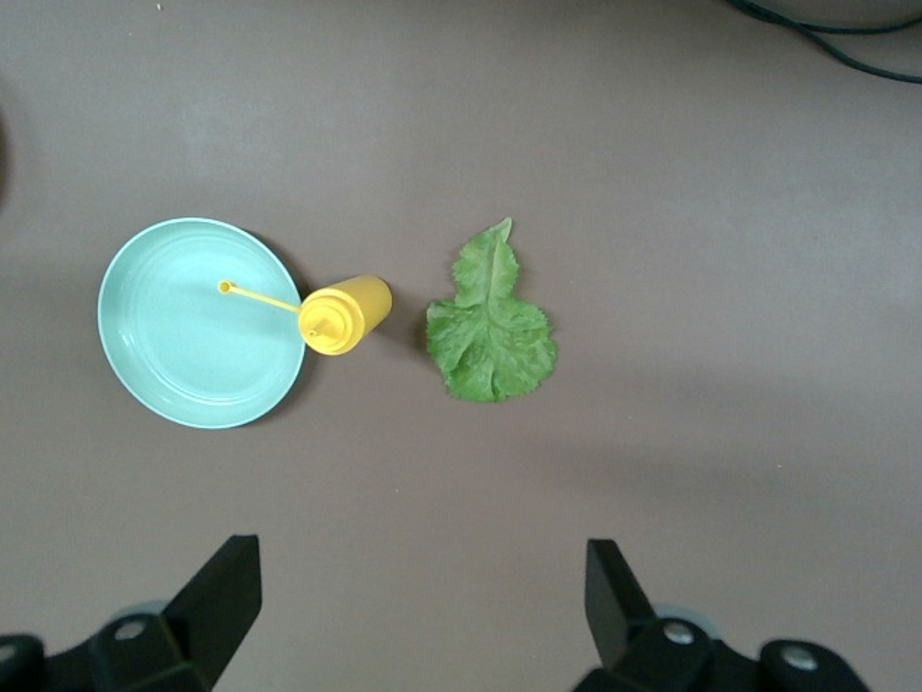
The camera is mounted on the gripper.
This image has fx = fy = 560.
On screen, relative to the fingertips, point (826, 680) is lower.
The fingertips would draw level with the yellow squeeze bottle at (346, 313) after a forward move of 22.9 centimeters.
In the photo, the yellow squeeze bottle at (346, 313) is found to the left of the gripper.
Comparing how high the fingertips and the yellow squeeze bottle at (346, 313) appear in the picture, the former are lower.
